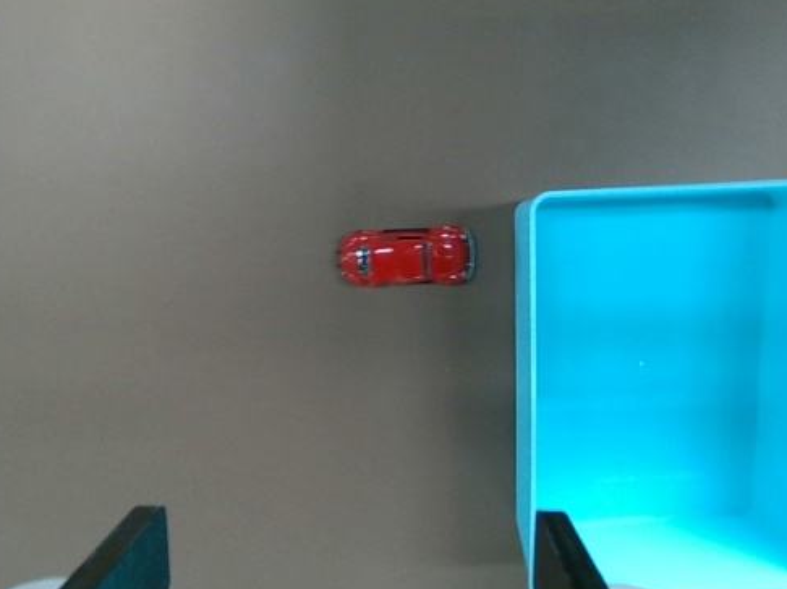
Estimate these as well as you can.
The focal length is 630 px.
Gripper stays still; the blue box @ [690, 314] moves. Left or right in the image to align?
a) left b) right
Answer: a
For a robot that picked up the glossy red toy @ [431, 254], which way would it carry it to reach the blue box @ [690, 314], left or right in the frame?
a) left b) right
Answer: b
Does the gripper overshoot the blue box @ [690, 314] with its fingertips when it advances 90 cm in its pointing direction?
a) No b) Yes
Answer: b
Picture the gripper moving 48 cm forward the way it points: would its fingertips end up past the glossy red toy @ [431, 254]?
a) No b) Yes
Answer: b
